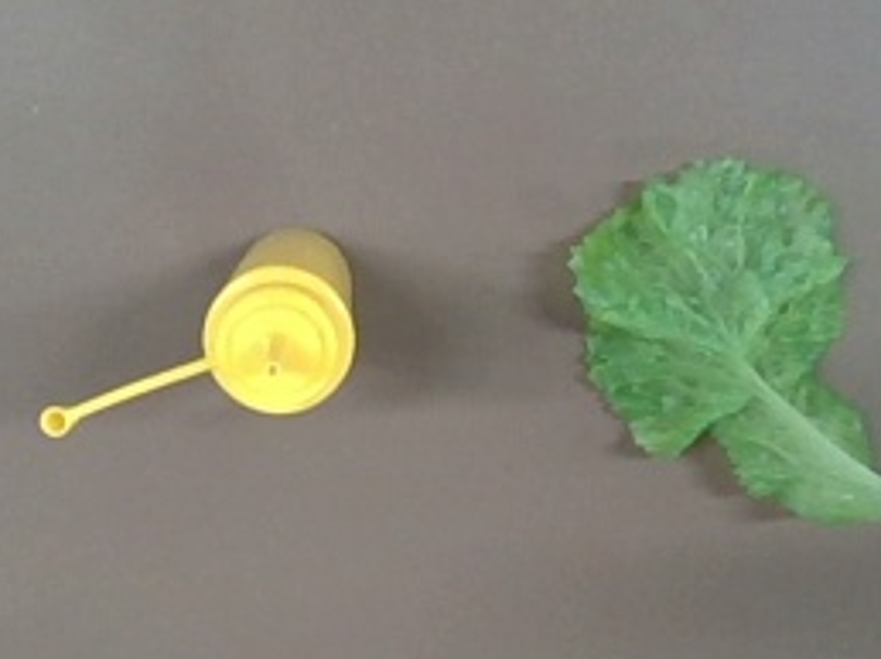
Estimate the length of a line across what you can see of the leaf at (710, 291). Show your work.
True size ≈ 14.0 cm
Edges: (675, 174), (772, 498)
Size in the image = √((772 − 675)² + (498 − 174)²) = 338 px
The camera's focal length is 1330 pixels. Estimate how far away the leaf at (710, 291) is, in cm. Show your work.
Depth = focal length × true size / size in the image = 1330 × 14.0 / 338 = 55.1 cm
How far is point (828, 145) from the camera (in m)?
0.543
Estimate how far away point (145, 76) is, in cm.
54.1
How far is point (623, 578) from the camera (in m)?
0.580
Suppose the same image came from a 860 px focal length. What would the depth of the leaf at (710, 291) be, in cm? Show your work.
Depth = focal length × true size / size in the image = 860 × 14.0 / 338 = 35.6 cm
